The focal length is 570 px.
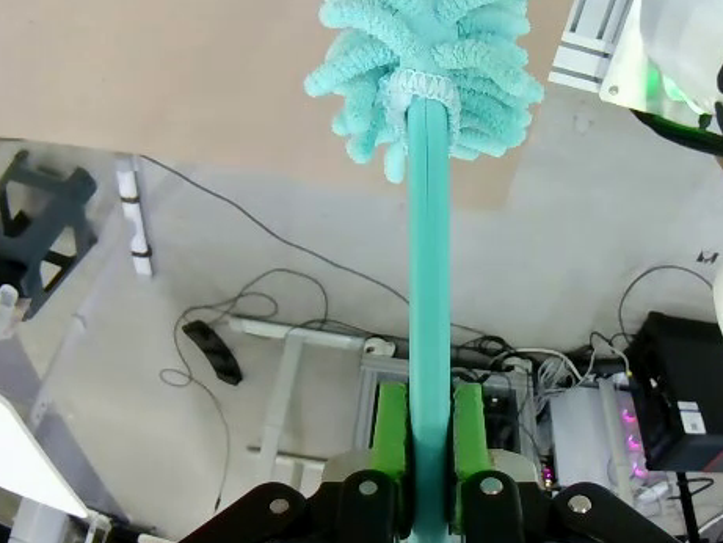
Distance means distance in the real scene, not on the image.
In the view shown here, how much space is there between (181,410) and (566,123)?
2129 millimetres

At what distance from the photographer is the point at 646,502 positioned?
169.1cm

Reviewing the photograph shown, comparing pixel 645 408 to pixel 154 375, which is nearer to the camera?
pixel 645 408

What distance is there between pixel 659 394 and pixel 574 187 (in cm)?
71.6

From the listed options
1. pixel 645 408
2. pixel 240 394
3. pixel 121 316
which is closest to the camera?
pixel 645 408

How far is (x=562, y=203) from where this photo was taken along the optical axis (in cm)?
148.9

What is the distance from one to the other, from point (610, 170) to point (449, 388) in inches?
56.49

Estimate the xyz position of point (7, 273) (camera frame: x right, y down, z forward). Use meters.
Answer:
(-1.001, 0.013, 1.391)

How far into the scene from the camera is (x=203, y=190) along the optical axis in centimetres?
166.6

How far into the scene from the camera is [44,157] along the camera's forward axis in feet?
5.408

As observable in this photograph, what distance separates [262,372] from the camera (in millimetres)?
2244

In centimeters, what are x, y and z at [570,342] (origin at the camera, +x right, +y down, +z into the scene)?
(71.7, 25.1, 187.1)

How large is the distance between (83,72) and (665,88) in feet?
1.891

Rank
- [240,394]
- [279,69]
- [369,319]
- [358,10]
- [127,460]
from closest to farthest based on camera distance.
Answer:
[358,10], [279,69], [369,319], [240,394], [127,460]

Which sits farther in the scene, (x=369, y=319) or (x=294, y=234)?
(x=369, y=319)

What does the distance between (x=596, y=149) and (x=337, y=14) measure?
4.594ft

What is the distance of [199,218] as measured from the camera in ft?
5.716

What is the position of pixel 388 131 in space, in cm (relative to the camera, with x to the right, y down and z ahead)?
(0.7, -3.7, 14.7)

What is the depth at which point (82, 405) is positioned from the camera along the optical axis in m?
2.741

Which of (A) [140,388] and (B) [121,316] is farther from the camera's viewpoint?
(A) [140,388]

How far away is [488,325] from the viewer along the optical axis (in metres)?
1.859

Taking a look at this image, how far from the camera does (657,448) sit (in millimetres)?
1517

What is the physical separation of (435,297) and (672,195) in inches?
61.10
